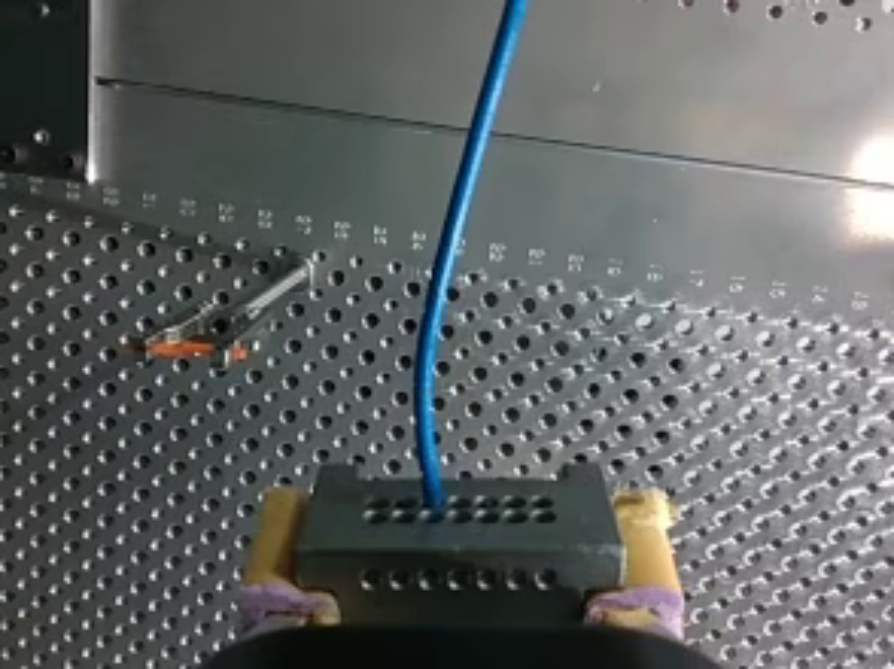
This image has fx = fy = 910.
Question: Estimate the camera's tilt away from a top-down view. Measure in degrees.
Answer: 15

